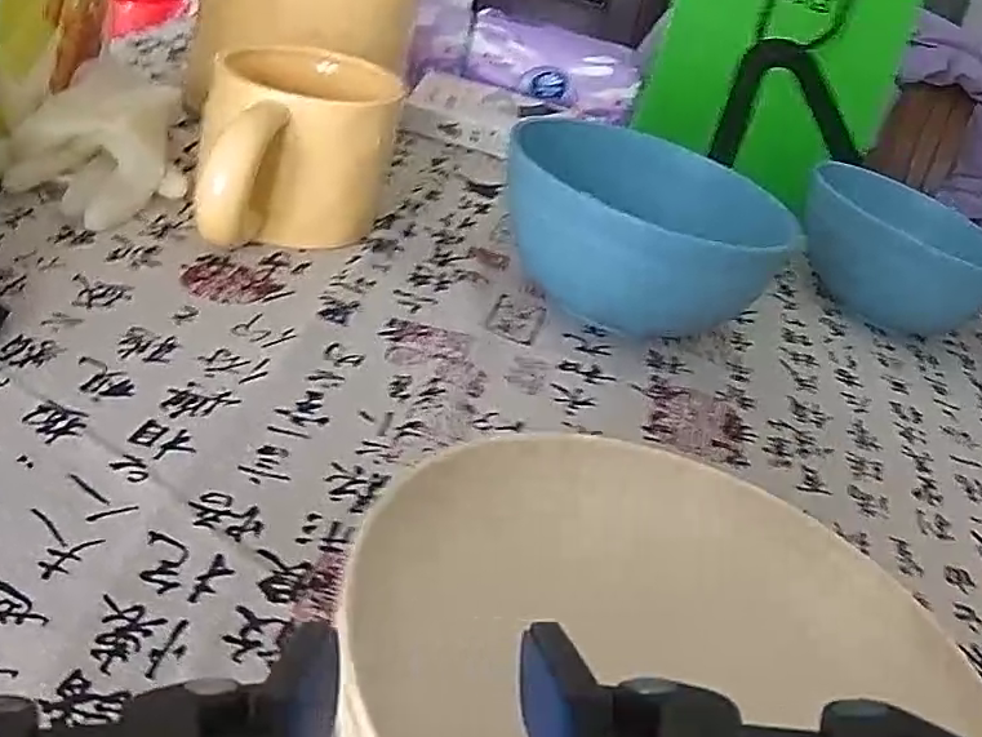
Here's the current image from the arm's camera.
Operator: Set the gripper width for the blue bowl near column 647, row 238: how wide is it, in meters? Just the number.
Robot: 0.127
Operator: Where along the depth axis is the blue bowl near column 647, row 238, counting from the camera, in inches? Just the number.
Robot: 15.6
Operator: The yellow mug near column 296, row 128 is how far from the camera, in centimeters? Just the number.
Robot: 41.8
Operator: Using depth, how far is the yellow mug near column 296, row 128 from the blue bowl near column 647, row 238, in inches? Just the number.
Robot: 6.4
